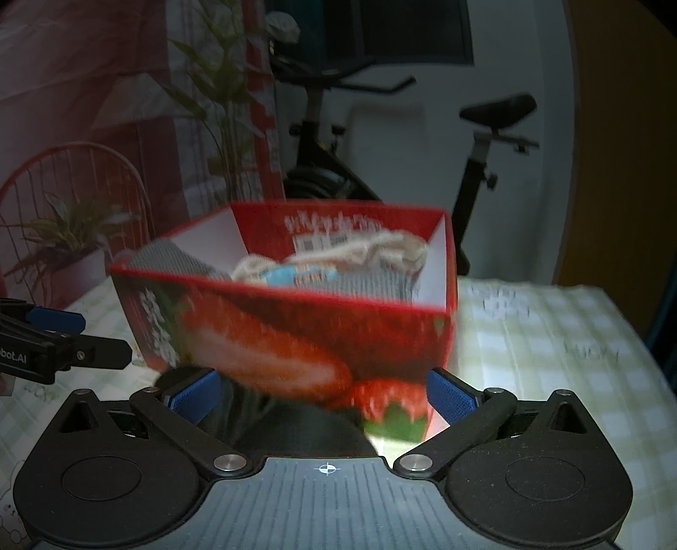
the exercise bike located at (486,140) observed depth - 74.1 cm
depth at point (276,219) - 42.2 cm
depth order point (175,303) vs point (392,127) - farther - point (392,127)
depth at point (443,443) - 6.2 cm
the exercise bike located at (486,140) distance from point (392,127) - 48.3 cm
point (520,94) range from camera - 58.2 cm
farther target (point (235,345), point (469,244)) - point (469,244)
